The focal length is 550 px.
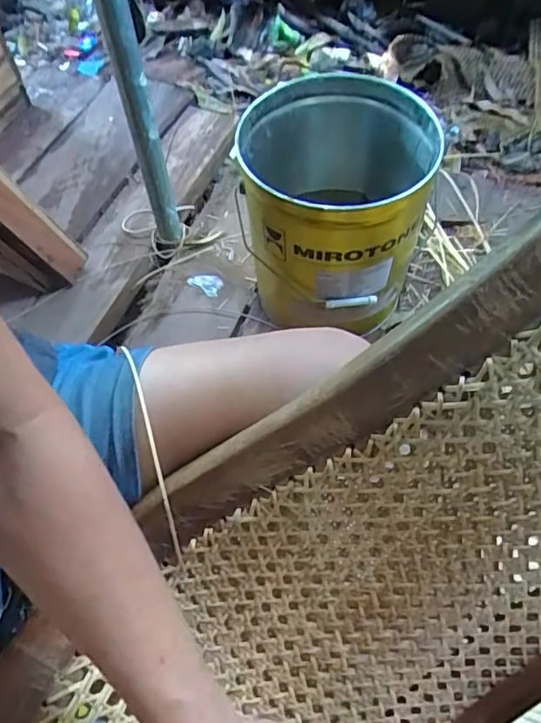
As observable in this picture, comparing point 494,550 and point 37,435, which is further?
point 494,550

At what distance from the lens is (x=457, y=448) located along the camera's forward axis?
0.33 m

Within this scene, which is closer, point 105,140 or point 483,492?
point 483,492

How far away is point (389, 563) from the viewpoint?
0.37 m

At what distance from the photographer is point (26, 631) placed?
1.319ft

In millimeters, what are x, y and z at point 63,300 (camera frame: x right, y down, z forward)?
(-411, -121, 1088)

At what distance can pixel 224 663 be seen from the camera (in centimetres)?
40.3

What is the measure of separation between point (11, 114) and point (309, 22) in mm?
1205

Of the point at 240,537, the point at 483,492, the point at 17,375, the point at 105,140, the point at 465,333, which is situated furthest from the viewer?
the point at 105,140

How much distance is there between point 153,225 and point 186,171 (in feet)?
0.72

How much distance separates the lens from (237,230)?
1177 millimetres

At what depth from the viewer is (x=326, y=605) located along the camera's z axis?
1.271 feet

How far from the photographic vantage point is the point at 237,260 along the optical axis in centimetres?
114.3

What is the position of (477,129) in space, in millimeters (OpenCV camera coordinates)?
(629, -703, 1667)

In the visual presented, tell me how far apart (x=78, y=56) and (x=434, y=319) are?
1.98 m

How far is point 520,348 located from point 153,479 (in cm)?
26.4

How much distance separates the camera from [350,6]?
2.03 meters

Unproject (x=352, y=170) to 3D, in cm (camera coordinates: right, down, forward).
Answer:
(14.5, -33.6, 96.7)

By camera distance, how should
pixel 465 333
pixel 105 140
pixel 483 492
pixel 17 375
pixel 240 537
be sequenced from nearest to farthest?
pixel 17 375
pixel 465 333
pixel 483 492
pixel 240 537
pixel 105 140

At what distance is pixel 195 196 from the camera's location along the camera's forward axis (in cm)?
137.6

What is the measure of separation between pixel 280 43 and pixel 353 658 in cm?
204.5

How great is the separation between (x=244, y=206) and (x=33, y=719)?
68.7cm

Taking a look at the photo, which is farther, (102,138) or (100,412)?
(102,138)
